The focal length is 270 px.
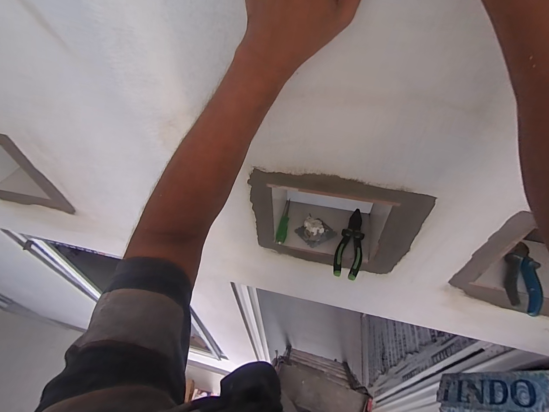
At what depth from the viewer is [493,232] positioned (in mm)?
412

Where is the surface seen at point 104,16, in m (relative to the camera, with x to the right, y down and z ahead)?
(-0.209, -0.233, 0.328)

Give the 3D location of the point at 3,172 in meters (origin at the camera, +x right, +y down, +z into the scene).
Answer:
(-0.789, -0.097, 0.775)

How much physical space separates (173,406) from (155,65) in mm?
383

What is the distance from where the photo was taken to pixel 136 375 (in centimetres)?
22.1

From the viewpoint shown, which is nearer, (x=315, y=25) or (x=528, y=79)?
(x=528, y=79)

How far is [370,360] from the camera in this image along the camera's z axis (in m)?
2.352

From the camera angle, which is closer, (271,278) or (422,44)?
(422,44)

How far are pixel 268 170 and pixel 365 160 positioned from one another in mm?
152

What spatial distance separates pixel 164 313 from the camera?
0.789ft

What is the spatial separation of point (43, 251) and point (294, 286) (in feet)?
3.516

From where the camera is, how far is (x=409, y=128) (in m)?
0.331

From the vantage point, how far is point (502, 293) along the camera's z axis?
0.503 meters

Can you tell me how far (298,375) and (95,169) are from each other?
31.85 inches

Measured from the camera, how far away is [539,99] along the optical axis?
169 millimetres

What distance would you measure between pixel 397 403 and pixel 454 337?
0.950 meters

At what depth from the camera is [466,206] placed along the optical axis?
387 millimetres

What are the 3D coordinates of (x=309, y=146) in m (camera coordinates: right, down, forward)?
(0.051, -0.086, 0.388)

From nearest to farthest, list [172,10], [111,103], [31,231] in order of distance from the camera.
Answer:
[172,10] → [111,103] → [31,231]

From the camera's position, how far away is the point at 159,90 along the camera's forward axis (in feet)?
1.242

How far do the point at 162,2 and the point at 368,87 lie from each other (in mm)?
250

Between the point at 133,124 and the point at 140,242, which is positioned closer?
the point at 140,242

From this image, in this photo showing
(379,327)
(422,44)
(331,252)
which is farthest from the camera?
(379,327)
